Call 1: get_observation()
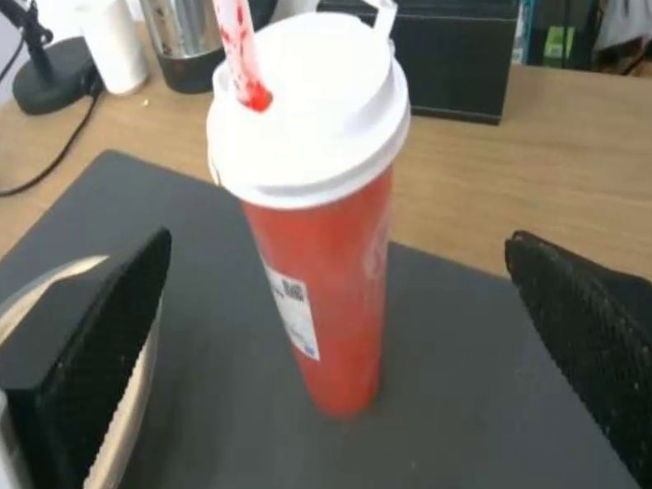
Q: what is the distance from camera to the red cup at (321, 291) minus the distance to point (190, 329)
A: around -15.1 centimetres
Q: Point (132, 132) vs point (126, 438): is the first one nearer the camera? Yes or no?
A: no
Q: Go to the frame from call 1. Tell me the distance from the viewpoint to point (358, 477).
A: around 26.4 centimetres
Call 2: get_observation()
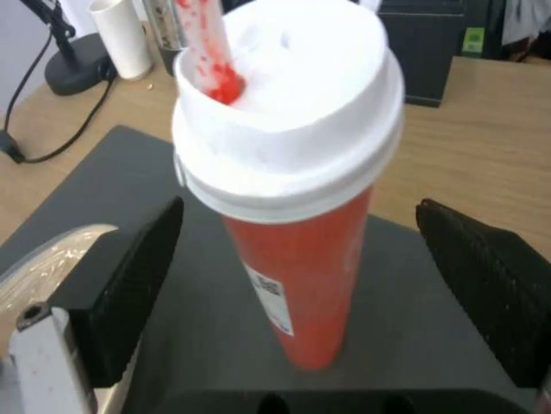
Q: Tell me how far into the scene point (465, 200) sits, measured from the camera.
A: around 28.4 centimetres
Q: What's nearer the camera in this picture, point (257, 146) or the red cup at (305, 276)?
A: point (257, 146)
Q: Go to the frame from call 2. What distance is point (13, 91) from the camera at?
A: around 81.2 centimetres
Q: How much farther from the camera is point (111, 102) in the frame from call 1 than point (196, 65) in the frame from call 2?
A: 48.9 centimetres
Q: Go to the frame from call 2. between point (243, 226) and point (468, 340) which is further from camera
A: point (468, 340)
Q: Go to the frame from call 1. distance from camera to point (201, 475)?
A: around 27.4 centimetres
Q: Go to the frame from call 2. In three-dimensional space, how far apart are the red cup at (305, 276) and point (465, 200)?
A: around 24.6 centimetres
